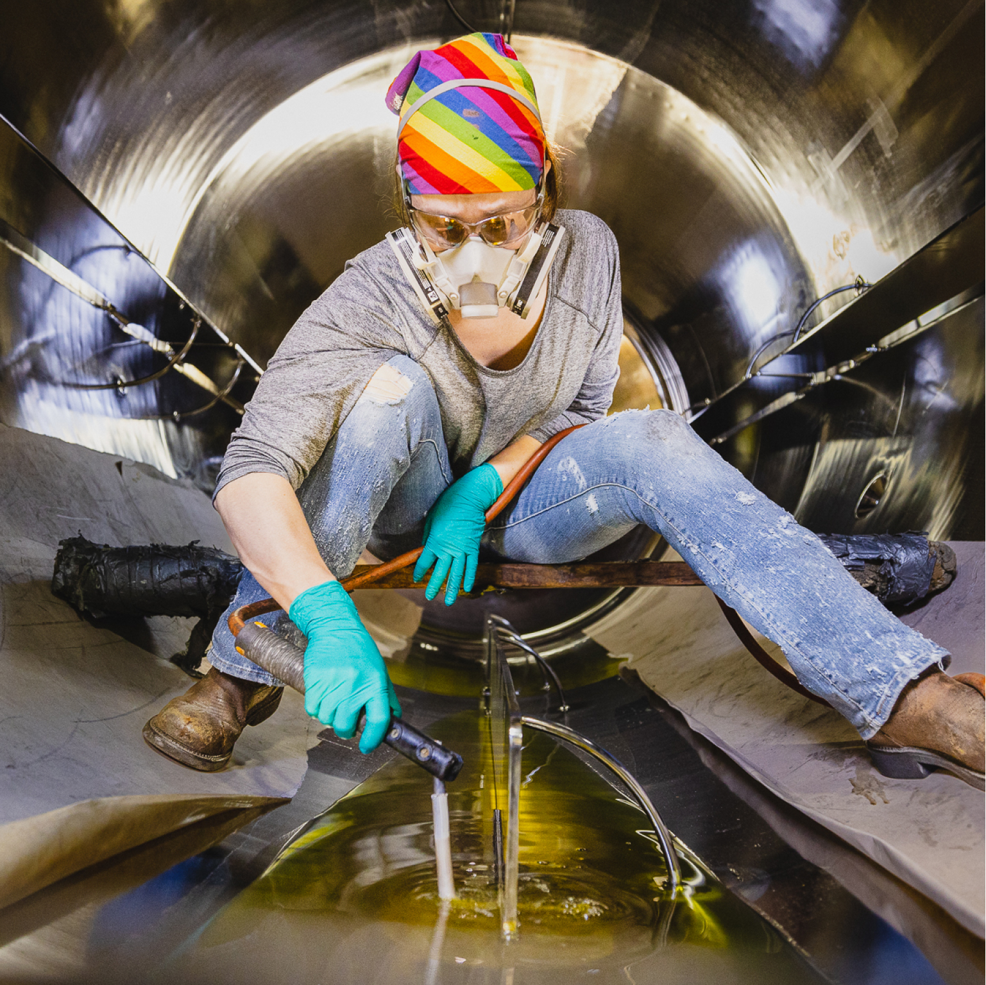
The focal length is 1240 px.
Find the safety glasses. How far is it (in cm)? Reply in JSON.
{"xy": [482, 229], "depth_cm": 140.1}
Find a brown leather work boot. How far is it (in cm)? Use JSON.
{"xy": [210, 720], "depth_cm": 143.6}
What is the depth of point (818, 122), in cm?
202.9
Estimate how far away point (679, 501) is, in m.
1.37
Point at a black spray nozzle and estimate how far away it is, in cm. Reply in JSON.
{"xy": [294, 678], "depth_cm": 125.1}
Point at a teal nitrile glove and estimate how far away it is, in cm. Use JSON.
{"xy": [343, 667], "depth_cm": 123.0}
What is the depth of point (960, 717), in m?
1.20
